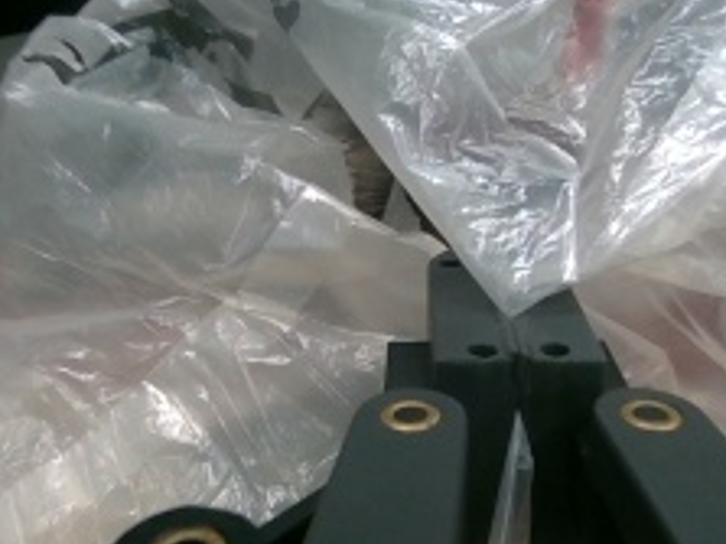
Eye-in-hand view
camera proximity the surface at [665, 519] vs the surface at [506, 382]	the surface at [665, 519]
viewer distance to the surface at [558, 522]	8.2 cm
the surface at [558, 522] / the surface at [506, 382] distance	1.8 cm
